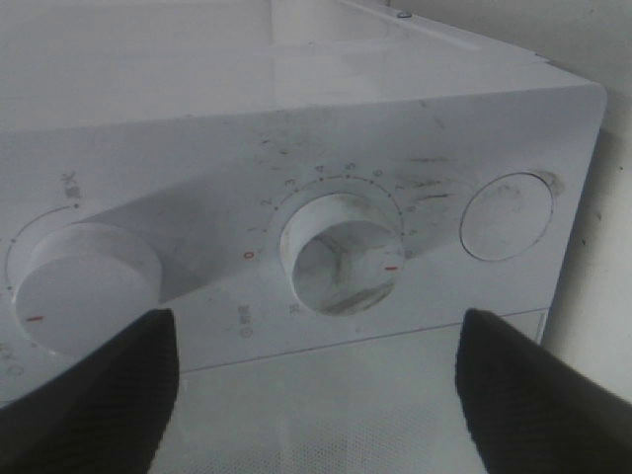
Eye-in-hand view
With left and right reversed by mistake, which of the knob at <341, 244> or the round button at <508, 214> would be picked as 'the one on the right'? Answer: The knob
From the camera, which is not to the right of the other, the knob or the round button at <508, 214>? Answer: The knob
